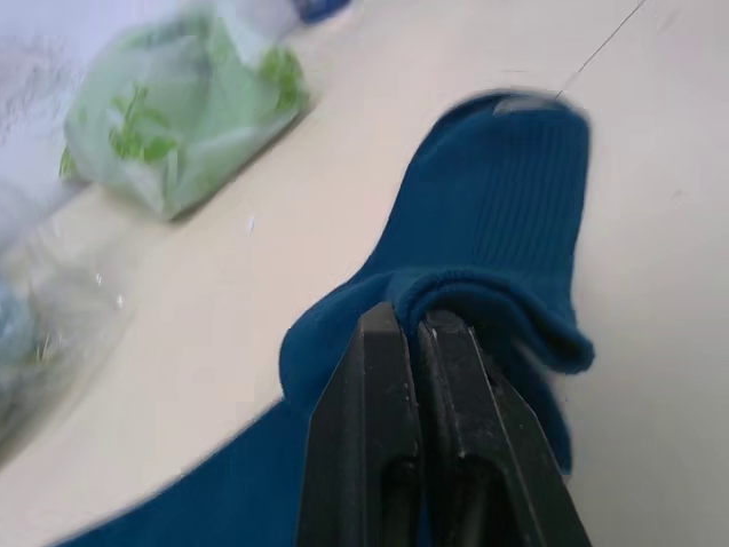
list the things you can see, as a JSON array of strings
["blue ribbed fabric item", "black gripper jaws", "translucent bag with green print", "clear plastic bag", "dark blue object at top edge", "pale surface"]

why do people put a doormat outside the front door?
To wipe dirt off shoes

Work out how far the dark navy sock at pixel (502, 216) is from the camera's viewpoint. Round it. Say it as you would aloud.
Eighteen centimetres

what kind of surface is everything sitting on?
A plain, pale cream or off-white flat surface.

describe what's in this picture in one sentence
A dark gripper is over a blue piece of ribbed fabric, possibly a sock, on a pale surface, with blurry plastic bags off to the upper left.

